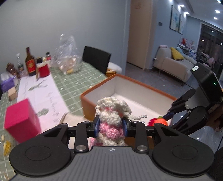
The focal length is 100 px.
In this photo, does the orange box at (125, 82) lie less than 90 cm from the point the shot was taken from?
Yes

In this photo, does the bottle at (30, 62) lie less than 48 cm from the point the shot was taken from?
No

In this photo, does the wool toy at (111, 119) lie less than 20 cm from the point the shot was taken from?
Yes

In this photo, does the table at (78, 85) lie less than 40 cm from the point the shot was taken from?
No

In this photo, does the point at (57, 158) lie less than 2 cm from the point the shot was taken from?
No

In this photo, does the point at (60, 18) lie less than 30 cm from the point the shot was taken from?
No

